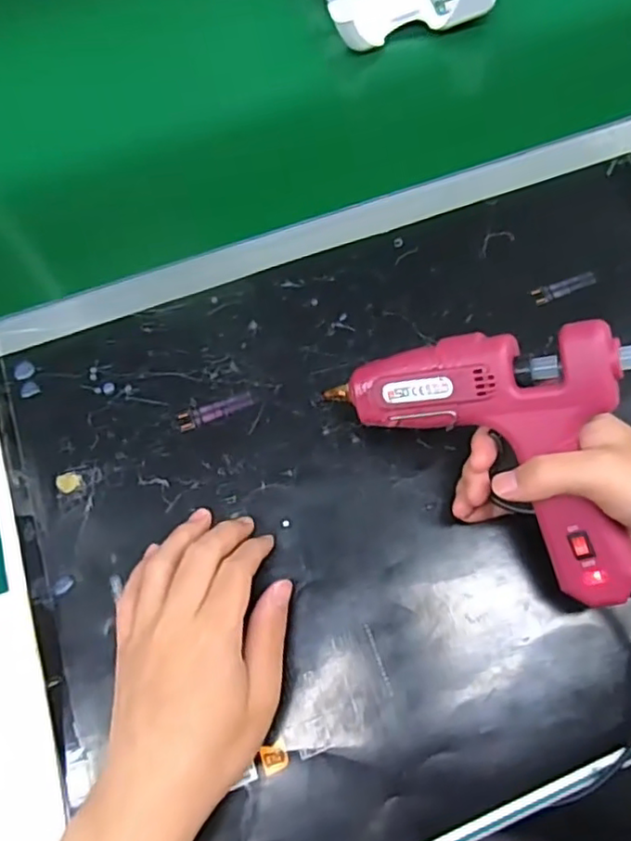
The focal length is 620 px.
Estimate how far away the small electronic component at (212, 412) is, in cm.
40.3
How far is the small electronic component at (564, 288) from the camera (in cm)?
44.4
